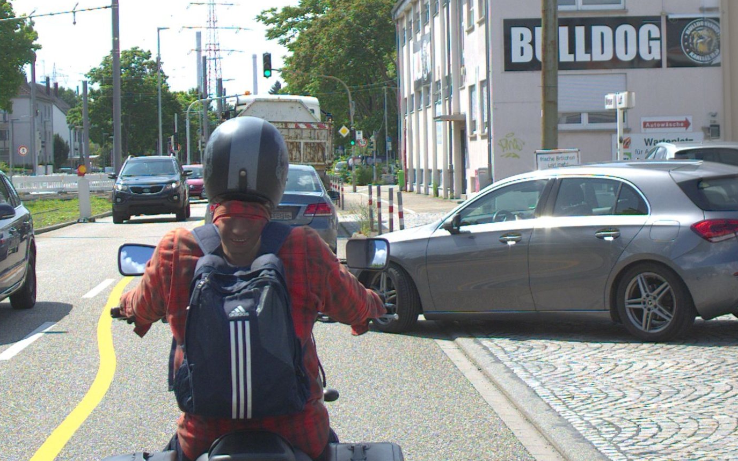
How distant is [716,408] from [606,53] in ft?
129

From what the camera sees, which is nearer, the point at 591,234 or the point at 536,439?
the point at 536,439

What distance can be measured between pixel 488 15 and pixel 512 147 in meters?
7.47

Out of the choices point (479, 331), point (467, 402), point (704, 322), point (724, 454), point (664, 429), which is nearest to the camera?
point (724, 454)

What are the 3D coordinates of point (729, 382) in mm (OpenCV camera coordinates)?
(2352, 985, 12111)

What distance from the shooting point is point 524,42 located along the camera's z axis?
1953 inches

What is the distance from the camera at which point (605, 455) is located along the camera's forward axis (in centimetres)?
967

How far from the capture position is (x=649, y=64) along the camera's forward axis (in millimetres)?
49597

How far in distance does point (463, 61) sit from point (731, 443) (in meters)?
54.4

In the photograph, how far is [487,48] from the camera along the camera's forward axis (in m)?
55.2

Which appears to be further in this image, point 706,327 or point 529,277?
point 529,277

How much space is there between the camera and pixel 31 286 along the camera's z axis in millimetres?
17407

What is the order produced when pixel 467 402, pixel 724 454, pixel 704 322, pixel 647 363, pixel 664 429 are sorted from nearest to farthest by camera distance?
pixel 724 454 → pixel 664 429 → pixel 467 402 → pixel 647 363 → pixel 704 322

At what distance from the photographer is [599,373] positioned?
42.5 ft

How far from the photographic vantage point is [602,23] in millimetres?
49695

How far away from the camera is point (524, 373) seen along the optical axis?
12945 millimetres

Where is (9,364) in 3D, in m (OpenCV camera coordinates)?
(-2.69, 0.99, 13.73)

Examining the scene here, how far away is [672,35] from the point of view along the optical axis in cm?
4973

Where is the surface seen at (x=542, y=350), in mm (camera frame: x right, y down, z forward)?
(1370, 934, 14547)

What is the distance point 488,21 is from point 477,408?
44.9 m

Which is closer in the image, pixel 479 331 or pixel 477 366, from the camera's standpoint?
pixel 477 366

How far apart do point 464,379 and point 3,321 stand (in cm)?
500

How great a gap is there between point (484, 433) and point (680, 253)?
4.23 meters
